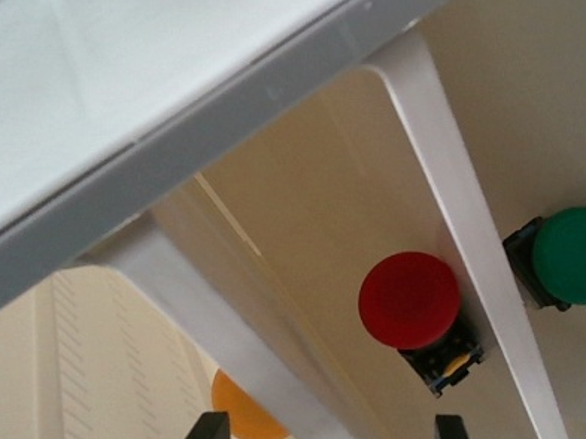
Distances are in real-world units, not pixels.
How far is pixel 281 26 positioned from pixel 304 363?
0.10 meters

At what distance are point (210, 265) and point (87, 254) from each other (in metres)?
0.03

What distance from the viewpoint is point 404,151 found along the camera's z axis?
0.462ft

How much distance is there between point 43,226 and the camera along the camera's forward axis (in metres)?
0.10

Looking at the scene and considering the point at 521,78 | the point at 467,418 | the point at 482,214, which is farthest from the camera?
the point at 467,418

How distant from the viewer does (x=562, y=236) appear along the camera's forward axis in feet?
0.71

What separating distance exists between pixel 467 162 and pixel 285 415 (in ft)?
0.26

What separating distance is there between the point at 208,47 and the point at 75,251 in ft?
0.15

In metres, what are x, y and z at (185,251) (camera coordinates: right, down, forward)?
(-0.021, 0.007, 0.120)

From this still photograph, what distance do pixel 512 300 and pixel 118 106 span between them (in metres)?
0.12

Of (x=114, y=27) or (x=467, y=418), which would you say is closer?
(x=114, y=27)

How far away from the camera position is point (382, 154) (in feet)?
0.54

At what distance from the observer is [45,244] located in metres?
0.10

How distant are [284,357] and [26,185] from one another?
0.07 m

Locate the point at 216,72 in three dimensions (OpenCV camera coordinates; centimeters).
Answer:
(-1.3, -2.5, 10.3)

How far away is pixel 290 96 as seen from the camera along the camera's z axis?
0.349 feet

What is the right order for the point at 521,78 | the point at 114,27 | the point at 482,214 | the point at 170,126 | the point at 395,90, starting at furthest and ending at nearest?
the point at 521,78 → the point at 114,27 → the point at 482,214 → the point at 395,90 → the point at 170,126

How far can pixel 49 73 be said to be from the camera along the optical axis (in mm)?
167

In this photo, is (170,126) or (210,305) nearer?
(170,126)

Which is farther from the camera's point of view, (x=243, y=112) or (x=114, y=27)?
(x=114, y=27)

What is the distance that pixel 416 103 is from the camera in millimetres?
126

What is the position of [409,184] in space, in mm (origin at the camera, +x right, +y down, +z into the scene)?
(32, -10, 159)

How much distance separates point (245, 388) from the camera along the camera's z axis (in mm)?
140
